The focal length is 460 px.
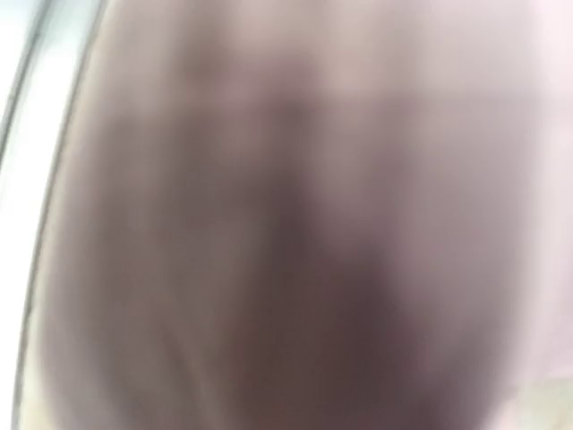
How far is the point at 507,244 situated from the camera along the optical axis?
16.2 cm

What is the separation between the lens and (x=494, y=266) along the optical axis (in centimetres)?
16.0

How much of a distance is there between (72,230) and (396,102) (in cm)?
11.7

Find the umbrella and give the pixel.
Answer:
[295, 216]

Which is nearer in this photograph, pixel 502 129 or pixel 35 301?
pixel 35 301

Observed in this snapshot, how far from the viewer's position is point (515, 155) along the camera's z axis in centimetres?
16.6

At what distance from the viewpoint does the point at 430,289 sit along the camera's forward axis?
0.153 meters

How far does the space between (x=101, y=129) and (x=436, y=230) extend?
11.7 centimetres

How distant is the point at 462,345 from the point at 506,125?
0.283 feet

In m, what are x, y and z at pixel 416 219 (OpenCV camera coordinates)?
(0.047, 0.002, 0.156)

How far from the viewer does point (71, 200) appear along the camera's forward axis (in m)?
0.128

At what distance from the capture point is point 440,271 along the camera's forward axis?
0.155 meters

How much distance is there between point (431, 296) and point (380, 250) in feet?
0.081

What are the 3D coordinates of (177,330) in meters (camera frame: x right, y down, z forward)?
(-0.030, 0.033, 0.129)

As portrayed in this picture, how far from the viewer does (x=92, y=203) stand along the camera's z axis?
13.1 cm

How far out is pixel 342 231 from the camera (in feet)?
0.487
